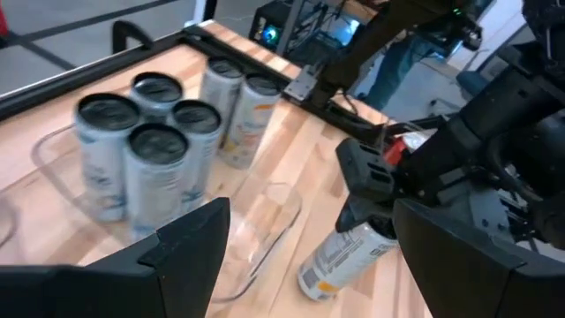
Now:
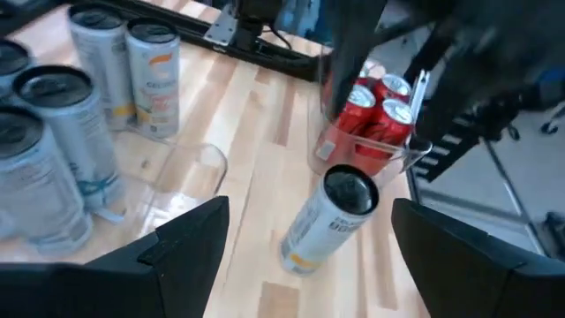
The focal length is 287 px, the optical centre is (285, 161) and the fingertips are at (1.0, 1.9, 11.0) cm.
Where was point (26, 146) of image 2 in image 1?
[176, 158]
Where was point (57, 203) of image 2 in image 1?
[170, 205]
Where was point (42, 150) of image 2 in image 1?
[183, 164]
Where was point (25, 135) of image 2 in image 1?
[177, 150]
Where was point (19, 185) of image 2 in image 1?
[160, 185]
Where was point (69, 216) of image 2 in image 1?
[170, 217]
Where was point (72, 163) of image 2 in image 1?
[187, 176]
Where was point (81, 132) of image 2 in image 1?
[202, 153]
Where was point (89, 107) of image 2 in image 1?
[215, 136]
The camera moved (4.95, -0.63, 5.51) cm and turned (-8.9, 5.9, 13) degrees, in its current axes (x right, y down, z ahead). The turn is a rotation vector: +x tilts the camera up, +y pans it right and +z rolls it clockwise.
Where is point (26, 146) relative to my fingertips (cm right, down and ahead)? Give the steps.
Match in image 1: (176, 158)
Lens distortion: small
Without the rotation = (176, 158) rotated by (8.9, -5.9, -13) degrees = (137, 142)
Disparity in x = 137 - 26 = 111 px
Pixels from centre = 137 - 285 = -148 px
Depth = (focal length * move right - pixels from centre * move ahead) / disparity = (287 * 4.95 - (-148) * 5.51) / 111 = (1420.65 - (-815.48)) / 111 = 2236.13 / 111 = 20.1 cm
Right of the camera ≈ -18.4 cm
Down from the camera ≈ -1.1 cm
From the fingertips = (right, down, depth) - fingertips = (-18.4, -1.1, 20.1) - (1.0, 1.9, 11.0) = (-19.4, -3.0, 9.1) cm
Between the fingers? no
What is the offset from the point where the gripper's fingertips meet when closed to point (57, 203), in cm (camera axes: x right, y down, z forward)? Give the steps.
Match in image 1: (170, 205)
Lens distortion: small
Without the rotation = (170, 205) rotated by (8.9, -5.9, -13) degrees = (145, 190)
Disparity in x = 145 - 57 = 88 px
Pixels from centre = 145 - 285 = -140 px
Depth = (focal length * move right - pixels from centre * move ahead) / disparity = (287 * 4.95 - (-140) * 5.51) / 88 = (1420.65 - (-771.4)) / 88 = 2192.05 / 88 = 24.9 cm
Right of the camera ≈ -20.0 cm
Down from the camera ≈ 3.7 cm
From the fingertips = (right, down, depth) - fingertips = (-20.0, 3.7, 24.9) - (1.0, 1.9, 11.0) = (-21.0, 1.8, 13.9) cm
Between the fingers? no
